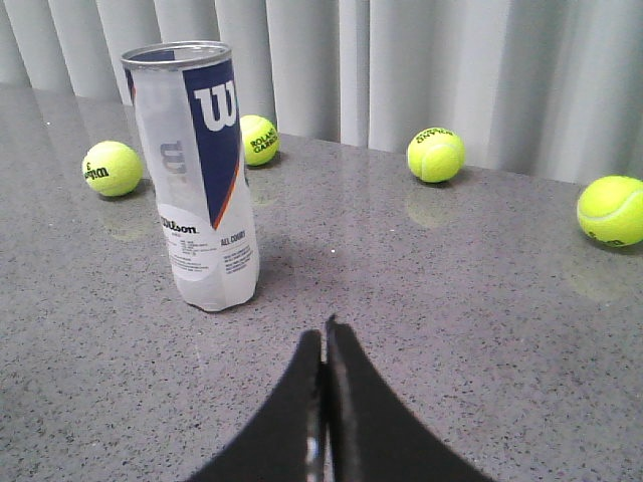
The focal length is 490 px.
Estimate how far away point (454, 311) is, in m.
0.415
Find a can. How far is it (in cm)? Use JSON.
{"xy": [196, 172], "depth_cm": 34.6}
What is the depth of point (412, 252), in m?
0.492
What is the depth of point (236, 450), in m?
0.068
